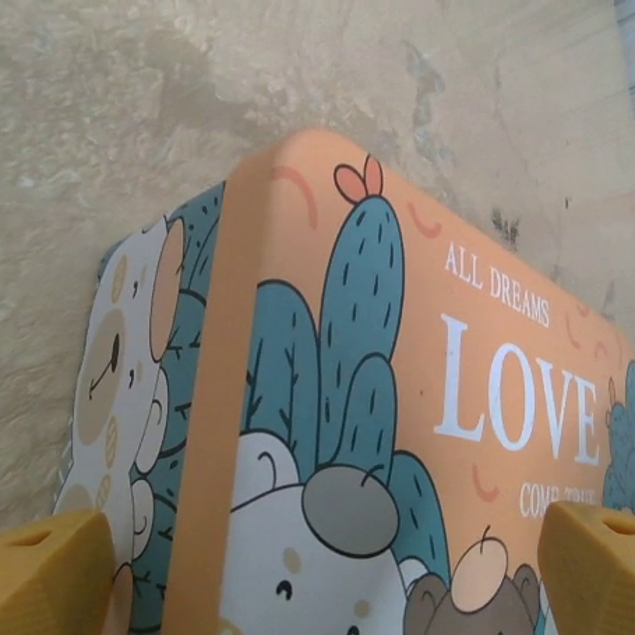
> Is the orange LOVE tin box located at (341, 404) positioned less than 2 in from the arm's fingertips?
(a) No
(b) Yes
b
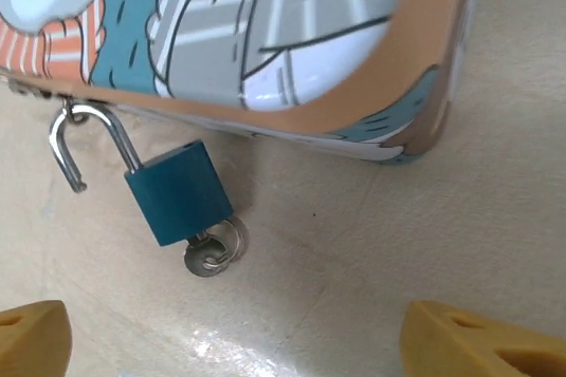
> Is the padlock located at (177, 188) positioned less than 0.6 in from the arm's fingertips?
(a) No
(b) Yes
a
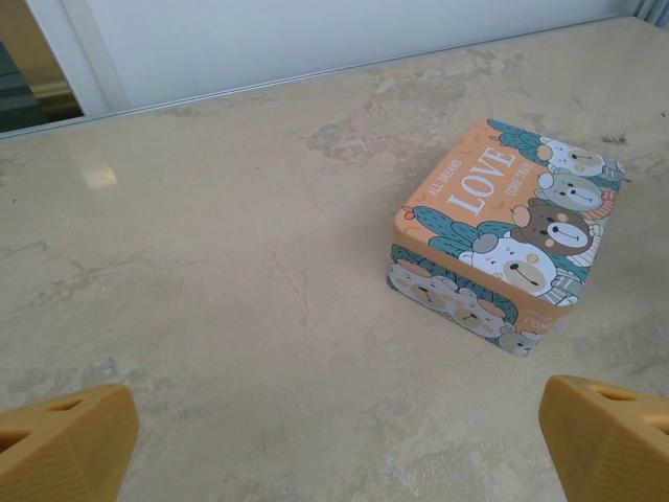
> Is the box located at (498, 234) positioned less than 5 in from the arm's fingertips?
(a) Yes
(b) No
b
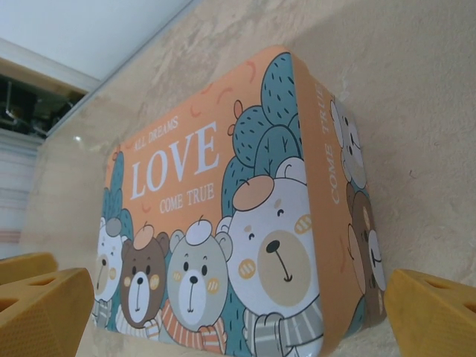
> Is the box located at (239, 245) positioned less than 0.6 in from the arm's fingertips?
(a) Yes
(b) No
b
